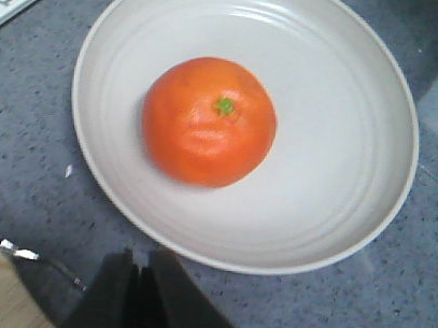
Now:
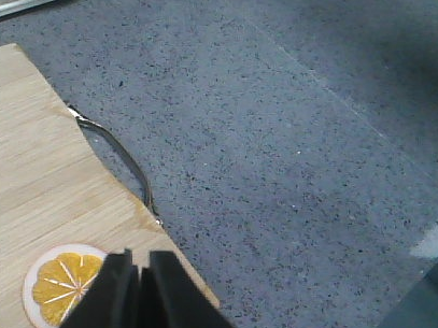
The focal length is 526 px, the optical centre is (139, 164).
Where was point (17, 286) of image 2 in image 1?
out of view
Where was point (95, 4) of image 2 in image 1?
[13, 43]
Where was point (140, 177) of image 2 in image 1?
hidden
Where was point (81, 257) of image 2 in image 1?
out of view
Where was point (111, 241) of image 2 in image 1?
out of view
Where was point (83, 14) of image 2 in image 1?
out of view
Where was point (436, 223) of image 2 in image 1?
out of view
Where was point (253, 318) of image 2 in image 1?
out of view
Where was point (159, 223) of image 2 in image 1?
out of view
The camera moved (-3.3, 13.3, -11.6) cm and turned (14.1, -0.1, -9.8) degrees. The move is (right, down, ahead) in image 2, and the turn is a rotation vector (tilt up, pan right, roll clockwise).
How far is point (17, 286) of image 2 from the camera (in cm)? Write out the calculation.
In image 1: out of view, so can't triangulate
Depth by eye ≈ 28.7 cm
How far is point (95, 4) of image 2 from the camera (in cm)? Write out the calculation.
In image 1: (13, 43)
Lens distortion: small
Without the rotation = (13, 43) rotated by (-14.1, 0.1, 9.8) degrees = (29, 155)
Parallax in y = 155 - 4 = 151 px
Pixels from centre = 155 - 164 = -9 px
Depth = (focal length × move down - pixels from centre × move ahead) / parallax = (526 × 13.3 - (-9) × (-11.6)) / 151 = (6995.8 - 104.4) / 151 = 6891.4 / 151 = 45.6 cm
